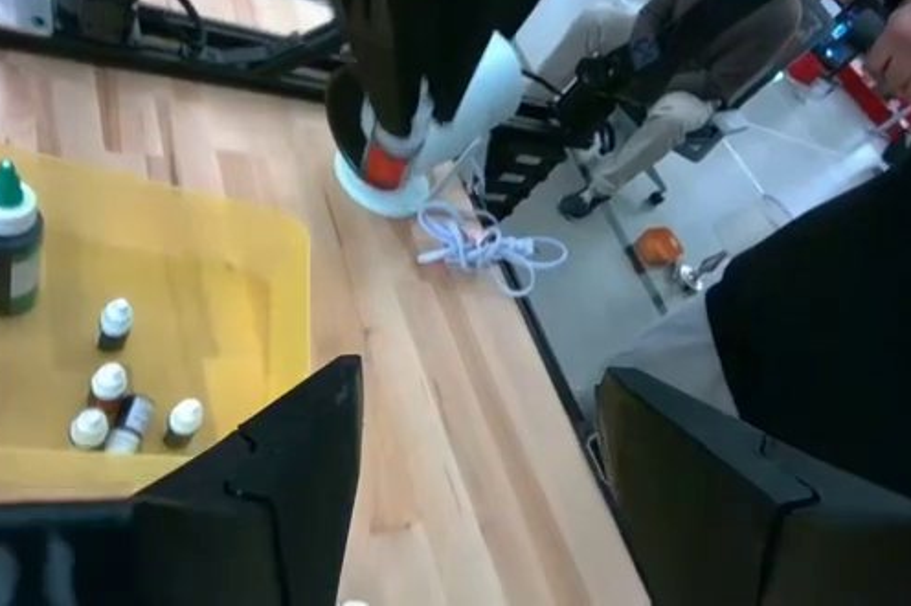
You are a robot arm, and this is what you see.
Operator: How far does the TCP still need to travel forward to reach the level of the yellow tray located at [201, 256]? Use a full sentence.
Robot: Depth-wise, along the approach, the yellow tray lies in front of the fingers by 33.5 cm.
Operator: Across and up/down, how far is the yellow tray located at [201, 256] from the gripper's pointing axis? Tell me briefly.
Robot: You'd move 18.8 cm left and 8.1 cm down.
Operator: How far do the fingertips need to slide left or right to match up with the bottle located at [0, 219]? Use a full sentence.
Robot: The side offset from the fingertips to the bottle located at [0, 219] works out to 22.8 cm left.
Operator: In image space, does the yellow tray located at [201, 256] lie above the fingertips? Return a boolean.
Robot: True.
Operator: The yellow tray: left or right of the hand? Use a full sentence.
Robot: In the photo, the yellow tray is found to the left of the gripper.
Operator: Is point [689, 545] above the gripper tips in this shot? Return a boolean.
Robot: False.
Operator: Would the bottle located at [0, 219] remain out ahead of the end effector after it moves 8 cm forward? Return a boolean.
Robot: True
